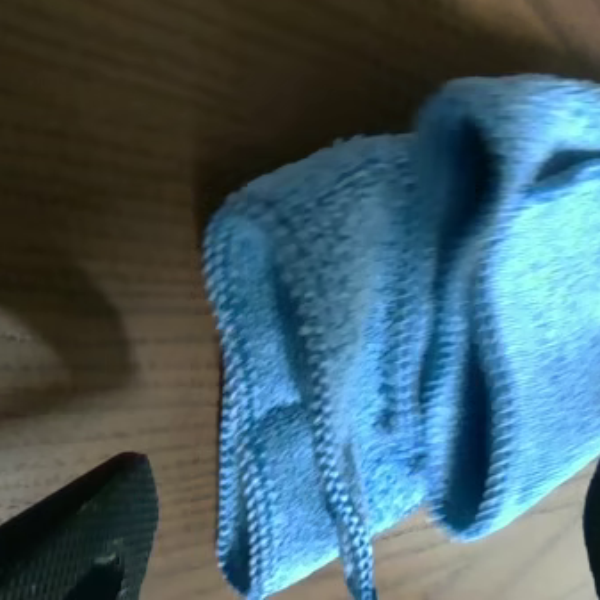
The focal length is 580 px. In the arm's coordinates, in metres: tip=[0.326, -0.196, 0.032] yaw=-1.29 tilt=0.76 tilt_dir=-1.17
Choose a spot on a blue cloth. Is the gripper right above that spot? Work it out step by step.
Blue cloth: pixel (445, 264)
Spot straight below the gripper: (251, 403)
Offset right in the picture ≈ 0.039 m
Offset up in the picture ≈ 0.025 m
Picture right, in the arm's axes = (cos(yaw), sin(yaw)) = (cos(-1.29), sin(-1.29)) = (0.277, -0.961)
Picture up, in the arm's axes = (-sin(yaw), cos(yaw)) = (0.961, 0.277)
Move = offset right × picture right + offset up × picture up = 0.039 × (0.277, -0.961) + 0.025 × (0.961, 0.277) = (0.035, -0.031) m
New position = tip + move = (0.326, -0.196) + (0.035, -0.031) = (0.361, -0.227) m
Length of the move = √(0.035² + (-0.031)²) = 0.047 m
Lined up (within 0.02 m)? 0.047 ≥ 0.02, so no
